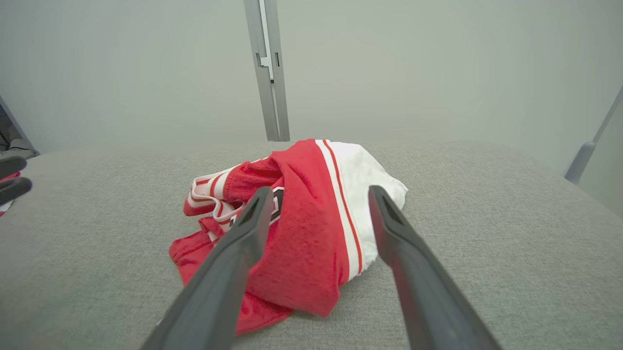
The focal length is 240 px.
The garment located at (312,228) and the surface at (126,259) are twenty centimetres apart.
The surface at (375,338) sits seventeen centimetres from the camera.
Comparing the surface at (159,121) and the garment located at (312,228), the more distant object is the surface at (159,121).
The distance from the camera to the surface at (509,337) is seventeen centimetres.
Measured from the camera, the surface at (126,259) is twenty-four centimetres away.
Seen from the camera, the surface at (166,169) lies at a depth of thirty-nine centimetres.
Relative to the camera, the surface at (580,101) sits at a depth of sixty-five centimetres.
Going straight from the surface at (509,337) to the surface at (159,121) covers ninety-seven centimetres.
